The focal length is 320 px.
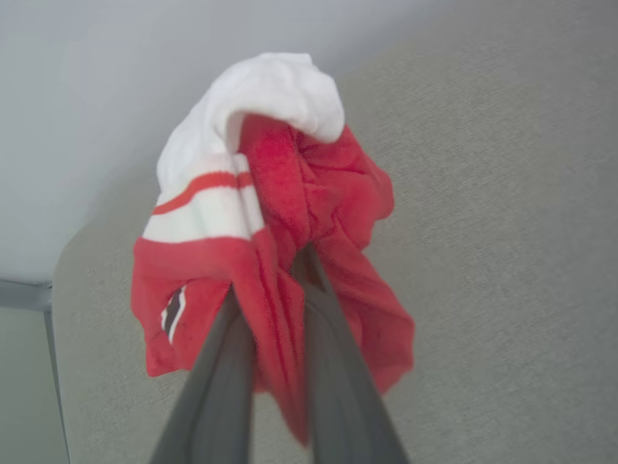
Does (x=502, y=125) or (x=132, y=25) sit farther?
(x=132, y=25)

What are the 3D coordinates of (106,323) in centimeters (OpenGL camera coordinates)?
(-21.9, -9.9, -32.8)

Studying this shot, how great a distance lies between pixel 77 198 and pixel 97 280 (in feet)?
0.896

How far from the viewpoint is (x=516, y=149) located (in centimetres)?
28.8

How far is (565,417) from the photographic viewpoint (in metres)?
0.229

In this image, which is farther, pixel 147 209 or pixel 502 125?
pixel 147 209

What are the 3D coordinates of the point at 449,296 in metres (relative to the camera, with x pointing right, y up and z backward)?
(0.113, -0.052, -0.263)

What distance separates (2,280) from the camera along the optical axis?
2.083 feet

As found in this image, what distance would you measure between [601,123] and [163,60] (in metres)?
0.481

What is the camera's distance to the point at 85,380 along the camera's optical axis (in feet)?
1.035

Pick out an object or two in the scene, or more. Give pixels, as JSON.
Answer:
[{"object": "garment", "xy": [281, 193]}]

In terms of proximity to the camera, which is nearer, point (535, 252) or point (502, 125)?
point (535, 252)

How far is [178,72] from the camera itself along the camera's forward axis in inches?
16.28

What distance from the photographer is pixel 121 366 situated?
0.308 m

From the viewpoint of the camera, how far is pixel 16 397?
1.859 feet

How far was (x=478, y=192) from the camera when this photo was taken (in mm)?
283

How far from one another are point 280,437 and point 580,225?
297mm

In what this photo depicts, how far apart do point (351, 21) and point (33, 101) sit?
0.446m
